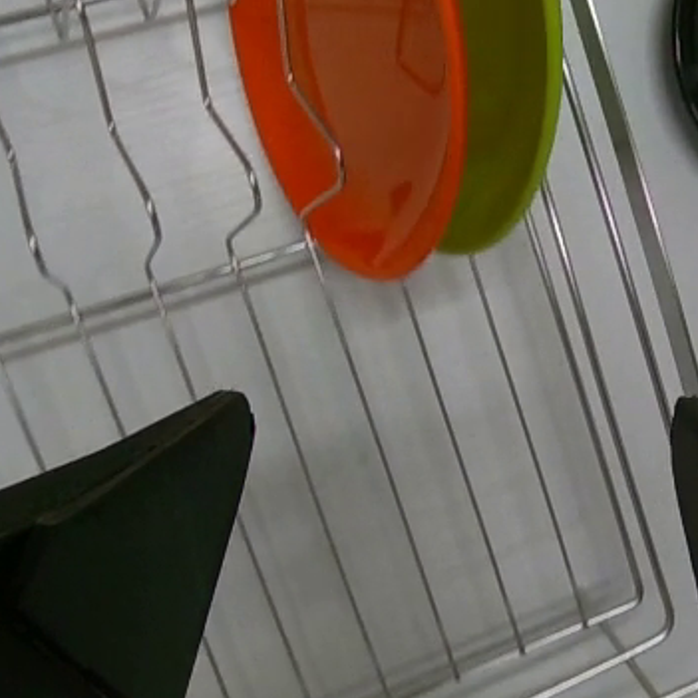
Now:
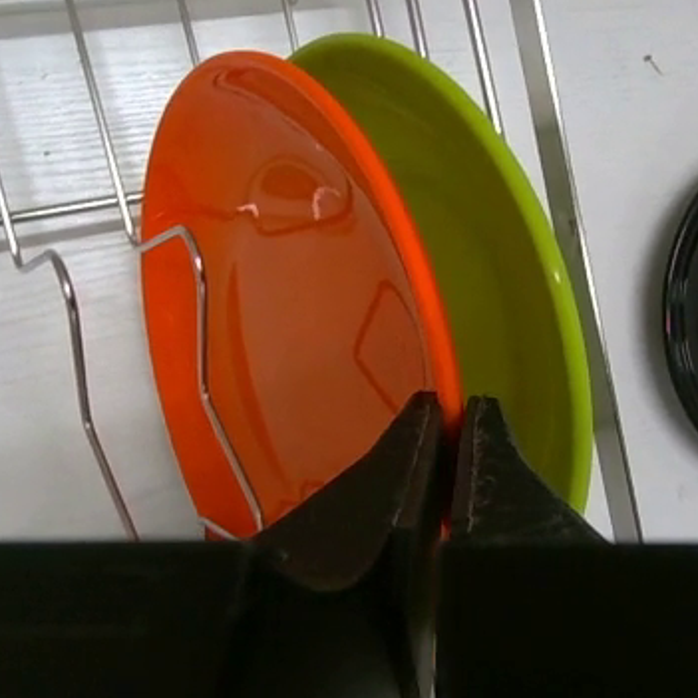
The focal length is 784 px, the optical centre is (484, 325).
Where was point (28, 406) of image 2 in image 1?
[157, 142]
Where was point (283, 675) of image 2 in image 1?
on the gripper
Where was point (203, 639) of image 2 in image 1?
on the gripper
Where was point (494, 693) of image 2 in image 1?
on the gripper
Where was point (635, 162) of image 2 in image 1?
out of view
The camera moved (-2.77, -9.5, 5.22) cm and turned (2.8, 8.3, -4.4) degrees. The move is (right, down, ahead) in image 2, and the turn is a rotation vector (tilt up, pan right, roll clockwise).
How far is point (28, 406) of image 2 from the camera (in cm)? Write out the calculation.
Same point in image 1: (157, 142)
Lens distortion: small
Corrected for the turn = (157, 142) rotated by (-2.8, -8.3, 4.4) degrees = (34, 140)
Disparity in y = 140 - 406 = -266 px
Pixels from centre = 140 - 325 = -185 px
Depth = (focal length * move down - pixels from centre * move ahead) / disparity = (784 * (-9.5) - (-185) * 5.22) / (-266) = (-7448 - (-965.7)) / (-266) = -6482.3 / (-266) = 24.4 cm
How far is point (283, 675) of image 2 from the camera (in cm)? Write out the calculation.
Same point in image 1: it moves with the camera, so can't triangulate
Depth ≈ 4.5 cm
